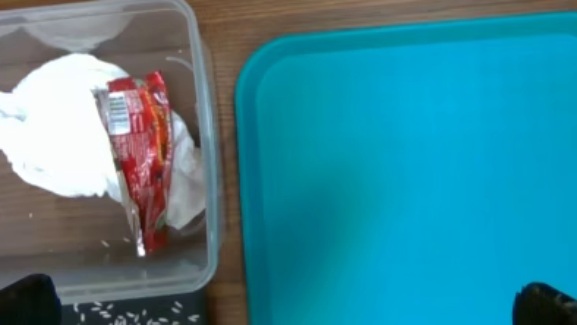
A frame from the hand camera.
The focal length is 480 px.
Q1. Point <220, 316> — depth? Round it. Tell me briefly.
A1. 16 inches from the camera.

Q2. Between point <92, 308> and point <276, 104>, how far is it? Round it. Tell me briefly.
A2. approx 9 inches

Q3. Please give distance of point <549, 94> from point <73, 306>. Round it. Tell me briefly.
A3. Roughly 17 inches in a straight line.

Q4. Straight-line distance, point <220, 316> to point <475, 88>? Round it. Tell me briefly.
A4. Roughly 11 inches in a straight line.

Q5. What's the depth to point <92, 308>? Round it. Answer in a sentence.
A5. I'd say 16 inches.

